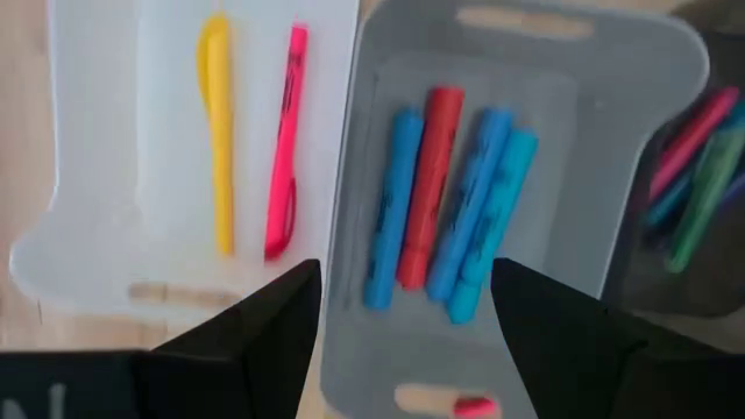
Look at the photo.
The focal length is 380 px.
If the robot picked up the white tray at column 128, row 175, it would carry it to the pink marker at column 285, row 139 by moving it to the right in the frame.
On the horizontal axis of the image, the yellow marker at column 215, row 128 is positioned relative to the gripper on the left.
